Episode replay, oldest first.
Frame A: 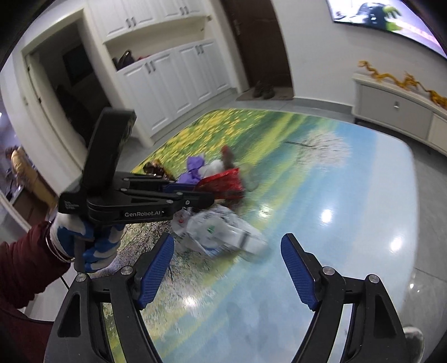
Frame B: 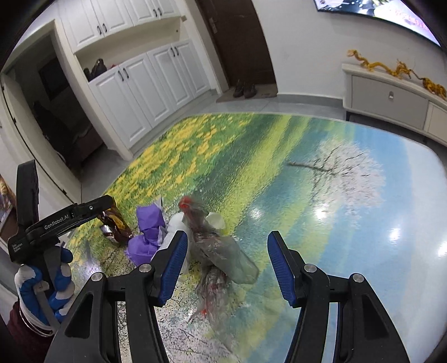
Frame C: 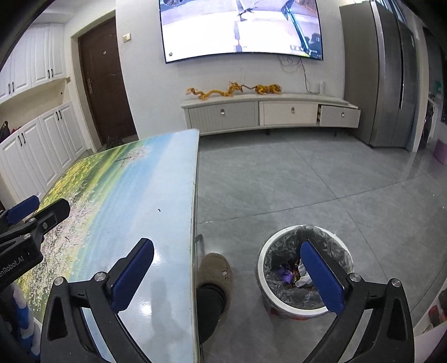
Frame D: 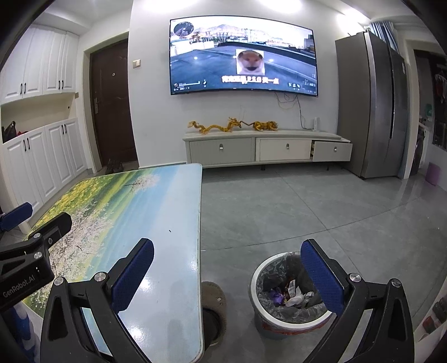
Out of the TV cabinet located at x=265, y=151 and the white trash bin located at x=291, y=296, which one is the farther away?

The TV cabinet.

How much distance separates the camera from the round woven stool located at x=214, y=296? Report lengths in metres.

Roughly 0.558 meters.

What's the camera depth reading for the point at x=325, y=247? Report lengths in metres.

Roughly 0.793 meters.

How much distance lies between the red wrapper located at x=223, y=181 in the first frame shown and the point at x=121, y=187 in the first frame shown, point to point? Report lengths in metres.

Roughly 0.116 meters.

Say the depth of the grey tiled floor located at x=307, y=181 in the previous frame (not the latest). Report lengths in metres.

Roughly 1.001 meters.

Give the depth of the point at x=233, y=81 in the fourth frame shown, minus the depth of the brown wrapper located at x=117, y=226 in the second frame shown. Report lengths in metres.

1.214 meters.

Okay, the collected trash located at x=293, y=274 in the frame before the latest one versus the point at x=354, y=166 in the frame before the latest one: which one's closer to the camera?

The collected trash located at x=293, y=274 in the frame before the latest one.

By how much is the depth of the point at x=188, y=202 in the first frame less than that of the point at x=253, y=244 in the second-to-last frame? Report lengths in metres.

0.523 meters.

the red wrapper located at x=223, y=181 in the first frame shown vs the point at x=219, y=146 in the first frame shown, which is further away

The point at x=219, y=146 in the first frame shown.

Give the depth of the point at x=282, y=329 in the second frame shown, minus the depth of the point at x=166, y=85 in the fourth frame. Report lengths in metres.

-1.309 meters.

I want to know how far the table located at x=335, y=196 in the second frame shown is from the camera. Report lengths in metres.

Roughly 0.147 meters.

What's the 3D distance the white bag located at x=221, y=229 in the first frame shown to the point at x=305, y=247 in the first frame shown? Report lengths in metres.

Roughly 0.092 meters.

